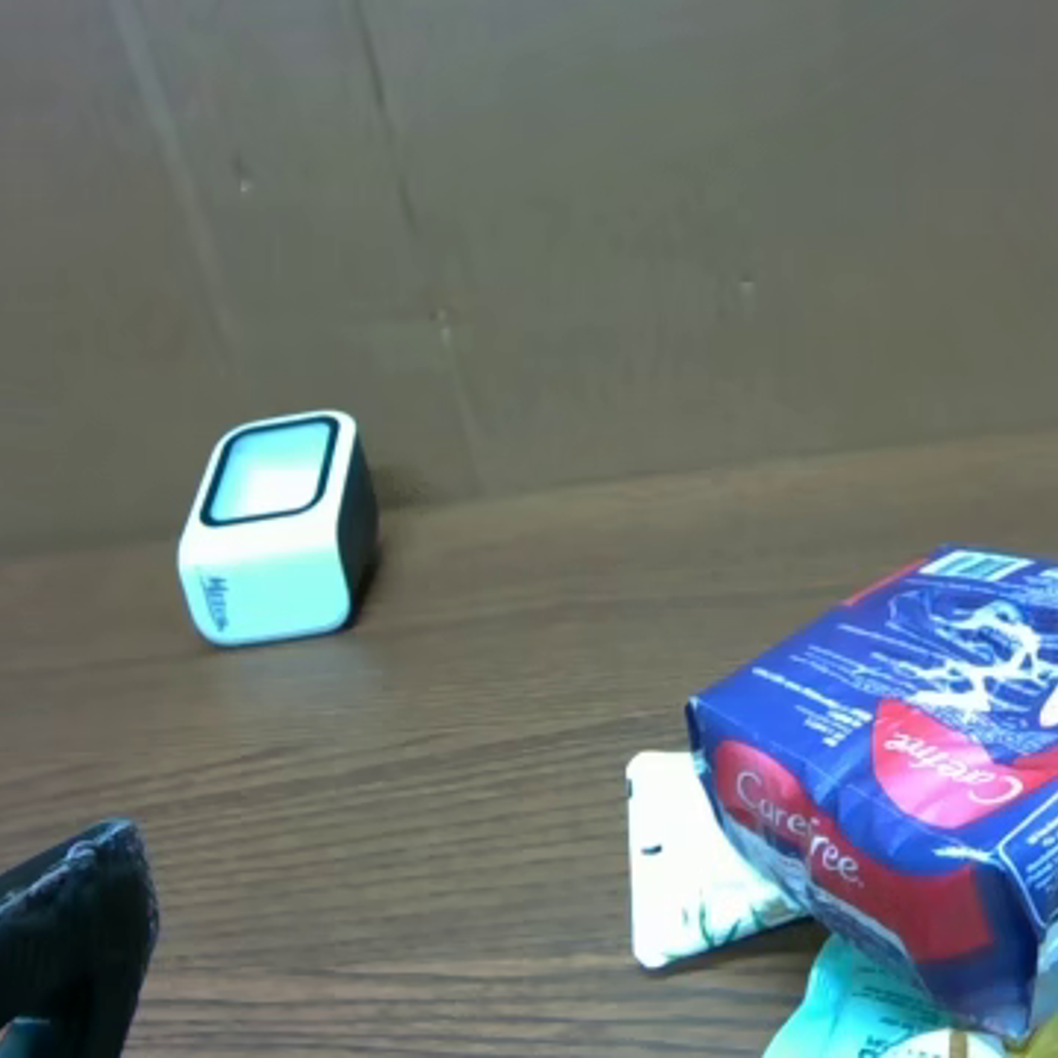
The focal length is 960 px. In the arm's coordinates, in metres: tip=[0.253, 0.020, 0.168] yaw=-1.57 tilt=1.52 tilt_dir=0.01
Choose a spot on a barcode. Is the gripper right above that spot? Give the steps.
Barcode: pixel (965, 562)
Going straight down, the gripper lands: below the image
Gap right in the image ≈ 0.097 m
Gap up in the image ≈ 0.194 m
Image right, in the arm's axes = (cos(yaw), sin(yaw)) = (cos(-1.57), sin(-1.57)) = (0.001, -1.000)
Image up, in the arm's axes = (-sin(yaw), cos(yaw)) = (1.000, 0.001)
Move = gap right × image right + gap up × image up = 0.097 × (0.001, -1.000) + 0.194 × (1.000, 0.001) = (0.194, -0.097) m
New position = tip + move = (0.253, 0.020) + (0.194, -0.097) = (0.447, -0.077) m
Length of the move = √(0.194² + (-0.097)²) = 0.217 m
Lined up (within 0.02 m)? 0.217 ≥ 0.02, so no
